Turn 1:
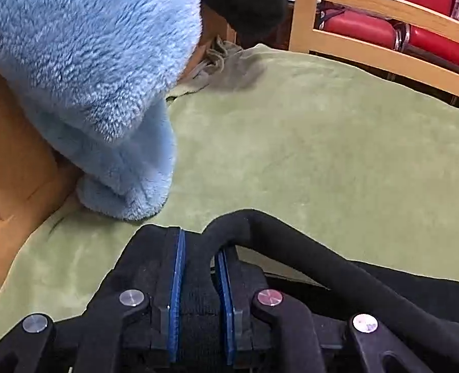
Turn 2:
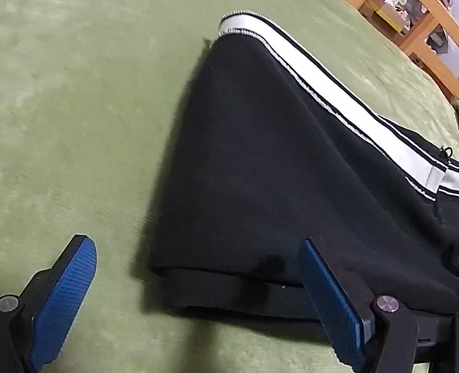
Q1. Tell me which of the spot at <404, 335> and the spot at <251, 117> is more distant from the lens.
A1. Farther: the spot at <251, 117>

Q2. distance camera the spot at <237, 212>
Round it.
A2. Estimated at 0.16 m.

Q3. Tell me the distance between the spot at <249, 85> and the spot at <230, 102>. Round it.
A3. roughly 0.03 m

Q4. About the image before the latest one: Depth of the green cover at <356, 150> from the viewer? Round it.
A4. 0.57 m, roughly.

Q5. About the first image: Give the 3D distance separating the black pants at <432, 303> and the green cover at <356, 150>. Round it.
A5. Roughly 0.33 m.

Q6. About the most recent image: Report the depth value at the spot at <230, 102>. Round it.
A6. The spot at <230, 102> sits about 0.20 m away.

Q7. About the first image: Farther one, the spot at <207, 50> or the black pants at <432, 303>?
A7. The spot at <207, 50> is the more distant one.

